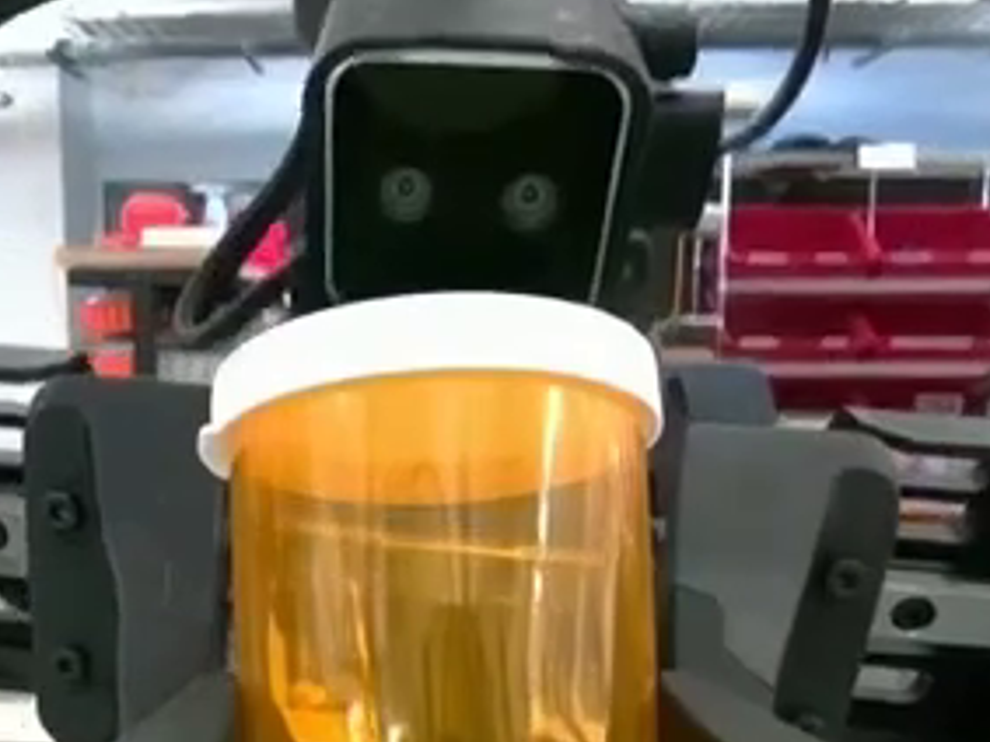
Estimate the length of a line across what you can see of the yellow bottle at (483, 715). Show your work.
Physical size ≈ 3.4 cm
Opposite edges: (243, 722), (652, 711)
Size in pixels = sqrt((652 - 243)^2 + (722 - 711)^2) = 409 px
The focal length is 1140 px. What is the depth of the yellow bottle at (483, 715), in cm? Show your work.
Distance = focal length * physical size / size in pixels = 1140 * 3.4 / 409 = 9.5 cm
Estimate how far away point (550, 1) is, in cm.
16.4
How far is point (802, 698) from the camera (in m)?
0.157
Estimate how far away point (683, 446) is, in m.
0.150
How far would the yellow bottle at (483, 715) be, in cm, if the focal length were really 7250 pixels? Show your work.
Distance = focal length * physical size / size in pixels = 7250 * 3.4 / 409 = 60.3 cm
